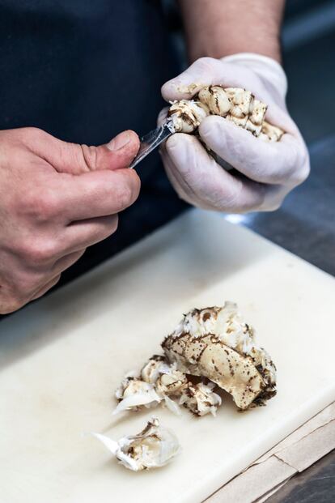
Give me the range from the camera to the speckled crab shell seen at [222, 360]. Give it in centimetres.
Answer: Looks like 62.7 centimetres.
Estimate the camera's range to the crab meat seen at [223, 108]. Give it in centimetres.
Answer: Around 67.6 centimetres.
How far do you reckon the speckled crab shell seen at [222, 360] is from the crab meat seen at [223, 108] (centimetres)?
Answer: Roughly 16.3 centimetres.
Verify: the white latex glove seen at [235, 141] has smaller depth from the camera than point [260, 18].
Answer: yes
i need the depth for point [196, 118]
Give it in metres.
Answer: 0.673 metres.
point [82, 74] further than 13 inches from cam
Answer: yes
